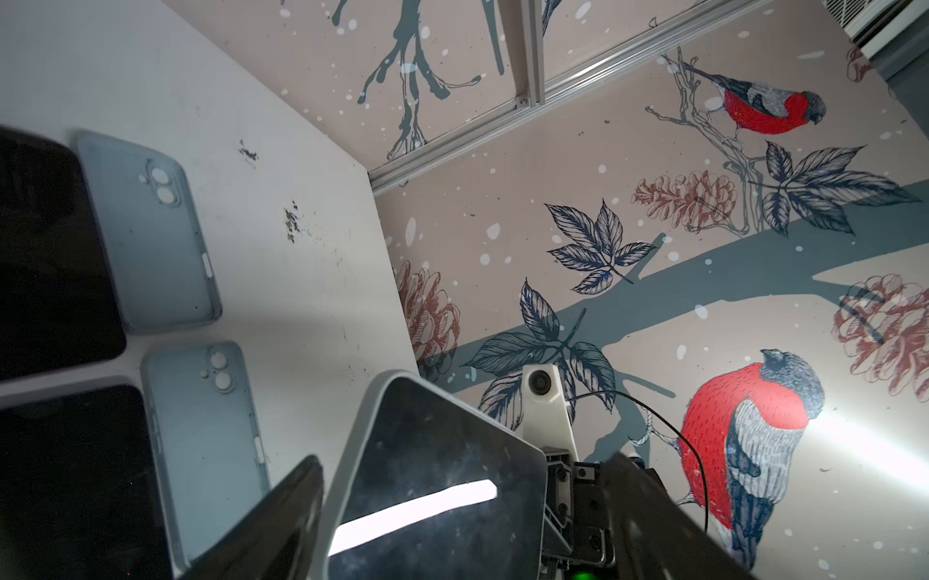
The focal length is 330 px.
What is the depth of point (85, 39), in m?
0.28
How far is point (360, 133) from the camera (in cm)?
67.6
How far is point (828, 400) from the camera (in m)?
0.53
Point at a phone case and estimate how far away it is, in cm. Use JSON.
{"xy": [137, 182], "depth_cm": 27.4}
